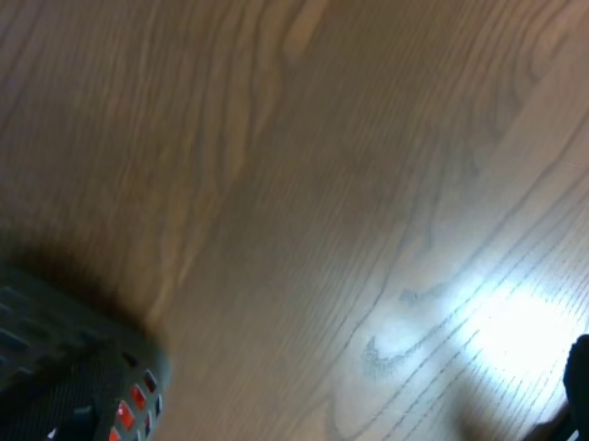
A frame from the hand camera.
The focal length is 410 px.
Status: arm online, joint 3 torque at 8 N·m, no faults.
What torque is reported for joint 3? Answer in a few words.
8 N·m
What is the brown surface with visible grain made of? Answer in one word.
Wood
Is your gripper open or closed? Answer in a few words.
It is open.
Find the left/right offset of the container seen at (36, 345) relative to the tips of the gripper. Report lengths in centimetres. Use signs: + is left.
25.0
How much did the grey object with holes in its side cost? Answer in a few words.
Can't tell from the photo.
